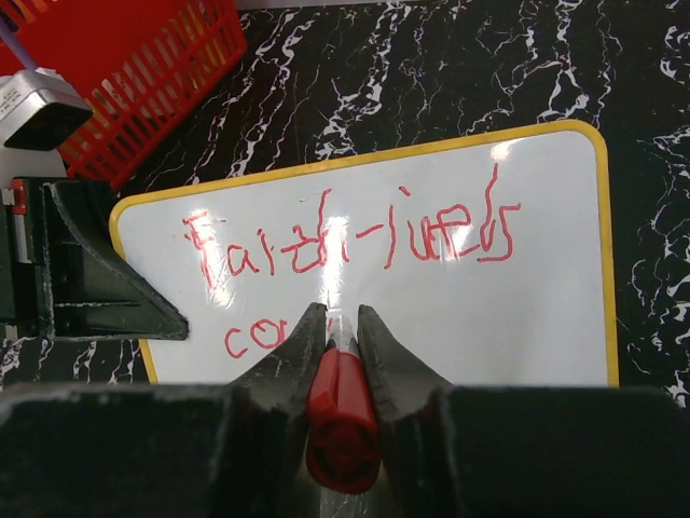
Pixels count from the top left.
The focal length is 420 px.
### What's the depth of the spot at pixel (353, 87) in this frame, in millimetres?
512

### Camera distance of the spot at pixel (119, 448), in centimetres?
3.2

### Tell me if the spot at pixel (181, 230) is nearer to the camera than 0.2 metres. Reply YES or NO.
NO.

